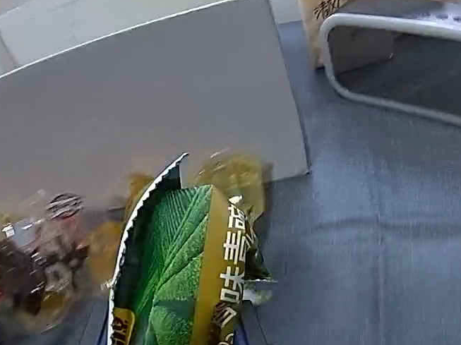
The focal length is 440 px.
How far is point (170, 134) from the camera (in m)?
0.25
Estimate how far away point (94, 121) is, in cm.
24.7
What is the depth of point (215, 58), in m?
0.21
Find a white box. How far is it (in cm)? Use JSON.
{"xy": [150, 59], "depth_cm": 21.4}
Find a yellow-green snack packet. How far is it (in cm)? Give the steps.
Location: (186, 241)
Edge pixels: (115, 274), (241, 300)
Apparent size = sqrt((241 - 115)^2 + (300 - 274)^2) = 129 px
Physical size: about 3.1 cm
Distance from the camera = focal length * physical size / apparent size = 440 * 3.1 / 129 = 10.6 cm
